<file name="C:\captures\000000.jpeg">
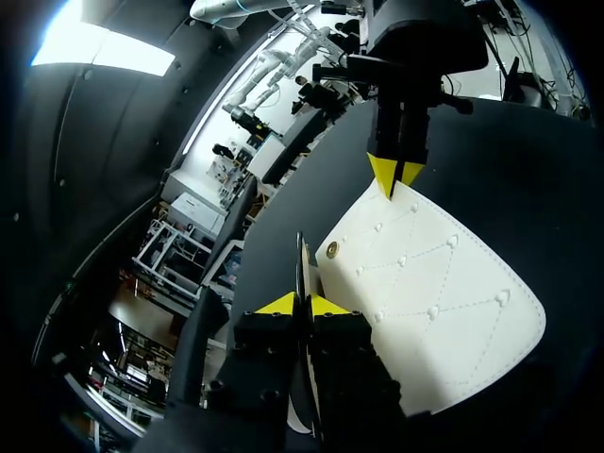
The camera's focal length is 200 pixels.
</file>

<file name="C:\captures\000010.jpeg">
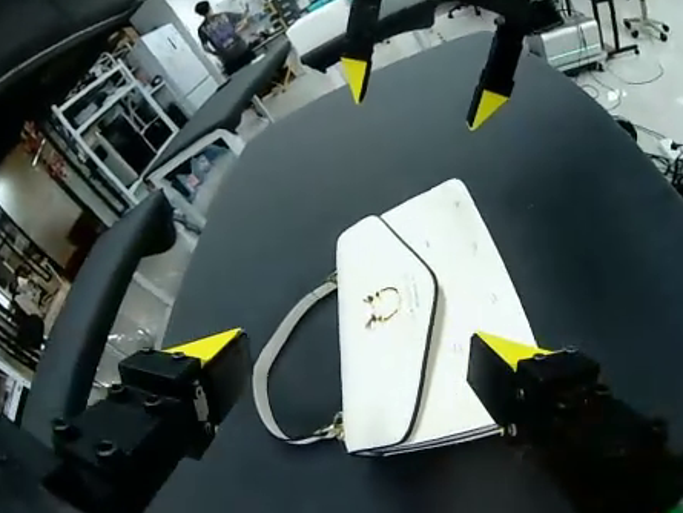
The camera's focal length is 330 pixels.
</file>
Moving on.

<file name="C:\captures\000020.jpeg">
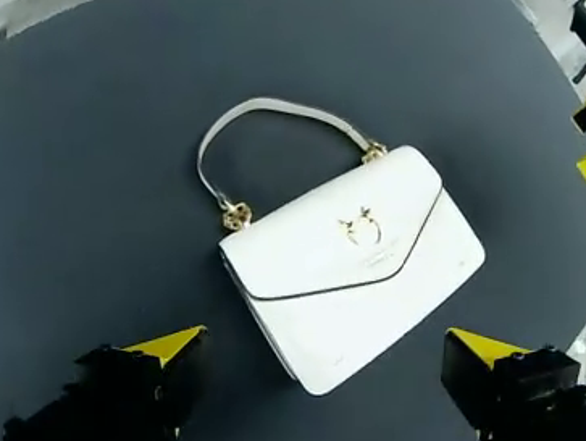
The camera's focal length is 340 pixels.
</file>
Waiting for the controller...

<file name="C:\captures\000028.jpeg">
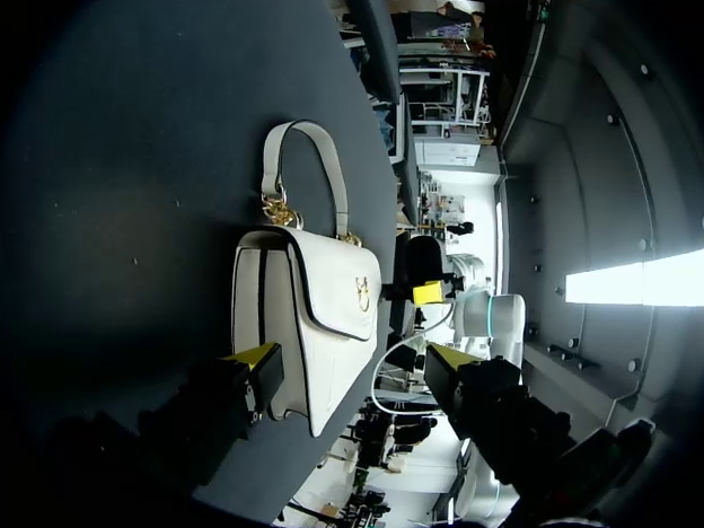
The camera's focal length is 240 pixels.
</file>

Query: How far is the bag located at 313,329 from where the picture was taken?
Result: 13 centimeters
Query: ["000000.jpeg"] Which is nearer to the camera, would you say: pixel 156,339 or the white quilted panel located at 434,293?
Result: the white quilted panel located at 434,293
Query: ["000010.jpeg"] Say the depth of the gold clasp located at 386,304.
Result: 22 centimeters
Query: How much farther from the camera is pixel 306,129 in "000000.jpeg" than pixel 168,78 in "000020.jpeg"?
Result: 98 centimeters
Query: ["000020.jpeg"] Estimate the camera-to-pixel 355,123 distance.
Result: 35 centimeters
